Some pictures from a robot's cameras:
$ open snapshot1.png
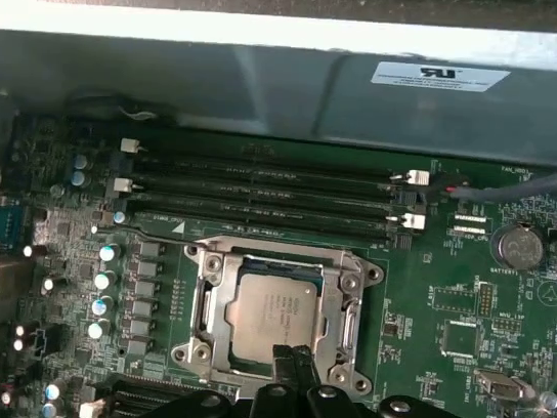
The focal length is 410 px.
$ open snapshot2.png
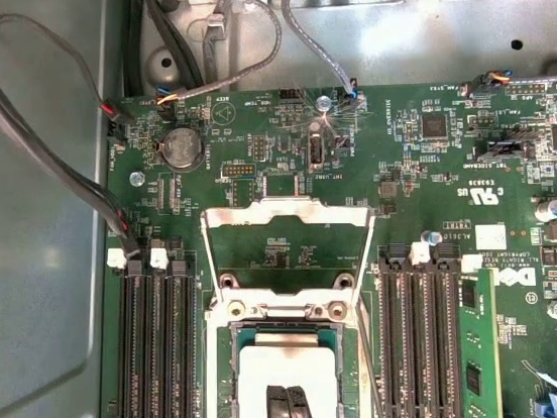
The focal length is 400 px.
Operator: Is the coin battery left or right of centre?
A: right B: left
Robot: B
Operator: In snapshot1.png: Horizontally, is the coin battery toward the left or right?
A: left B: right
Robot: B
